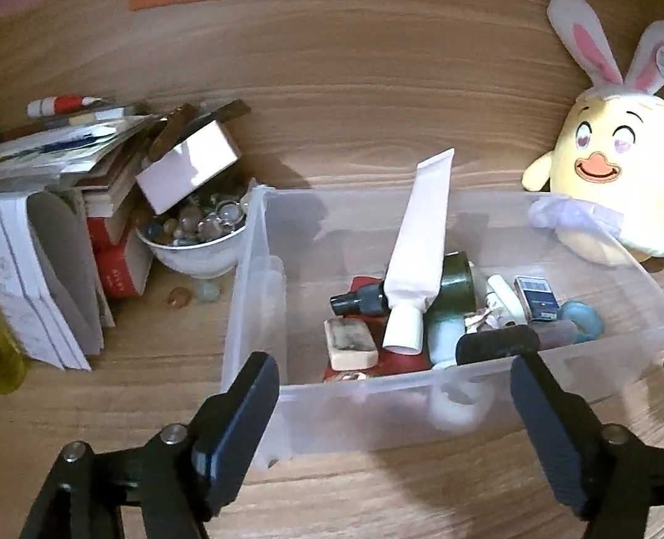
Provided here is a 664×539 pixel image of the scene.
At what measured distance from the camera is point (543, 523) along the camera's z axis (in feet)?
0.475

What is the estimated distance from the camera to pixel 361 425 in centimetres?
16.4

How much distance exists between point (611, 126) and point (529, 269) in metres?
0.154

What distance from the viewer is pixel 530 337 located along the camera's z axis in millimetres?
189

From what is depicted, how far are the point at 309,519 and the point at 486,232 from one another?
0.246m

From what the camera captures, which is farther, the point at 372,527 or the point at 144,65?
the point at 144,65

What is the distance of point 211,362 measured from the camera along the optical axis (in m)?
0.239

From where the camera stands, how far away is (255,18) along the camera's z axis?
0.831 feet

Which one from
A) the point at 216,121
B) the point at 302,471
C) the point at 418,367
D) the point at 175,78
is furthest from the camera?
the point at 175,78

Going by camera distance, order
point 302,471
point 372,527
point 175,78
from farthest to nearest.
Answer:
point 175,78 → point 302,471 → point 372,527

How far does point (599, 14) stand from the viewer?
25.9cm

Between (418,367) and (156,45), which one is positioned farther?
(156,45)

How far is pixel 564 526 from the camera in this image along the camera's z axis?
14.0 centimetres

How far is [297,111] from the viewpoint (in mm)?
309

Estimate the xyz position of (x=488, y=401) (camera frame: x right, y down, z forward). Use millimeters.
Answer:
(74, 66, 168)

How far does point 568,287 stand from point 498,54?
227 millimetres

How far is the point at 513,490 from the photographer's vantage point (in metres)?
0.164

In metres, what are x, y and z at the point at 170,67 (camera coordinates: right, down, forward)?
(-0.140, -0.162, 0.263)

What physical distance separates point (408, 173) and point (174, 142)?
8.84 inches

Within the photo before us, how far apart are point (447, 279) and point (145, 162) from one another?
22.9 centimetres

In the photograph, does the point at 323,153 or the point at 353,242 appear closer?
the point at 353,242

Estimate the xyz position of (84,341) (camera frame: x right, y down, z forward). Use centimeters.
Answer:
(-17.2, 4.9, 21.9)

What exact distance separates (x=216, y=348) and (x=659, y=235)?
351 millimetres
